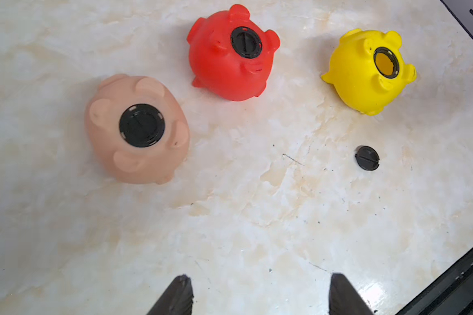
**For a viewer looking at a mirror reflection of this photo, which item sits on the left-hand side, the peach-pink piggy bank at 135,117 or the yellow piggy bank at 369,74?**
the yellow piggy bank

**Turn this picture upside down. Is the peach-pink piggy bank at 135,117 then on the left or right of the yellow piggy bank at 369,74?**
right

